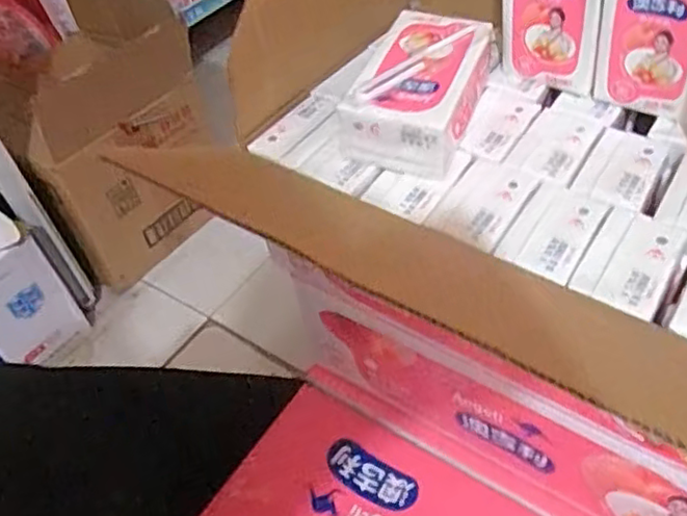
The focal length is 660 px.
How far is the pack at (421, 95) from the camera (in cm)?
41.3
